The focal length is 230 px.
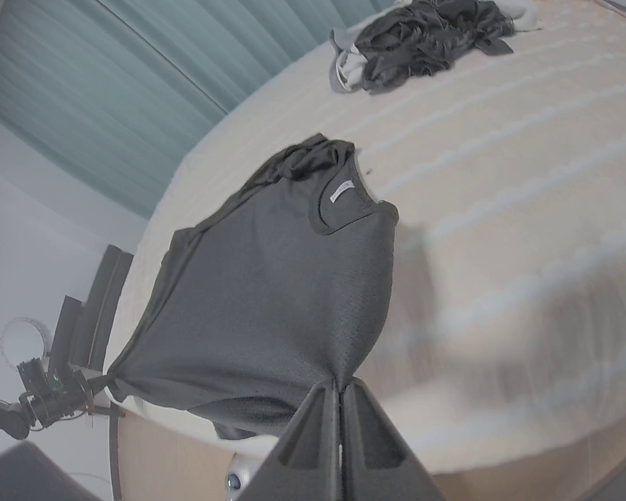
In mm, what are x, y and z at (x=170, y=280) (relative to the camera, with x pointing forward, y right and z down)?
(468, -322, 63)

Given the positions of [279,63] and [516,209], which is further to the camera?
[279,63]

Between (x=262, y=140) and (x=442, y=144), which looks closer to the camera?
(x=442, y=144)

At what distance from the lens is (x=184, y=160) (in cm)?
139.0

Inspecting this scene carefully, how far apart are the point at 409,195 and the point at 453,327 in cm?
13.2

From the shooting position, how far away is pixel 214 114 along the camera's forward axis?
1481mm

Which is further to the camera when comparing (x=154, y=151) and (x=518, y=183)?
(x=154, y=151)

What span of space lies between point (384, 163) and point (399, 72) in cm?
20.9

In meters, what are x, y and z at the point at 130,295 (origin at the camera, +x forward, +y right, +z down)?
(0.723, -0.697, 0.160)

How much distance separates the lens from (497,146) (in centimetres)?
17.2

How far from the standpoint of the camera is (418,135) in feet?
0.790

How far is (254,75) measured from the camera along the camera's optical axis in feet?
4.189

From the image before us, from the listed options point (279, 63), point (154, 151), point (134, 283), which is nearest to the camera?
point (134, 283)

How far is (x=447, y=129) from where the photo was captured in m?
0.218

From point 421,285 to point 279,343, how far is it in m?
0.135

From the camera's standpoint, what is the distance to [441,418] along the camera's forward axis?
0.113 meters

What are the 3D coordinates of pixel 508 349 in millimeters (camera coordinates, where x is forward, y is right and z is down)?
(107, 126, 63)

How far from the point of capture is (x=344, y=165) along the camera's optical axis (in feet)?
0.903

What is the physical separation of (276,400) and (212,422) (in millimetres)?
115

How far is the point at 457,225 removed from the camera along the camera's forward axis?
0.547ft

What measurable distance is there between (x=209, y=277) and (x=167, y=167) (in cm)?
201.8

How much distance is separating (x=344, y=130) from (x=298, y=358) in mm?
330

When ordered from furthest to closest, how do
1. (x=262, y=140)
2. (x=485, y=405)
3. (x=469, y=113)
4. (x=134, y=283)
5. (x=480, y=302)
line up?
1. (x=134, y=283)
2. (x=262, y=140)
3. (x=469, y=113)
4. (x=480, y=302)
5. (x=485, y=405)
